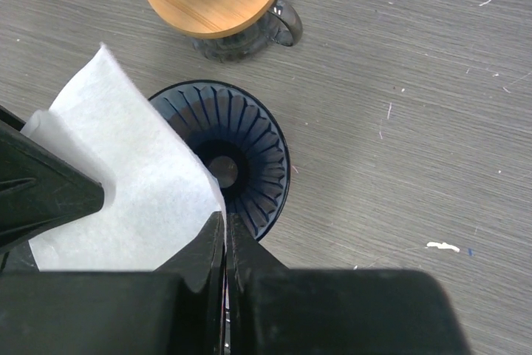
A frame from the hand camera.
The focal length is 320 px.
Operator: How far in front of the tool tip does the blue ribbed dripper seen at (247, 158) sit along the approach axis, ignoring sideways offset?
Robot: 6.4 cm
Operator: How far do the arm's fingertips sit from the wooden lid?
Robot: 18.1 cm
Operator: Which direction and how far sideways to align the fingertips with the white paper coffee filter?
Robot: left 4.6 cm
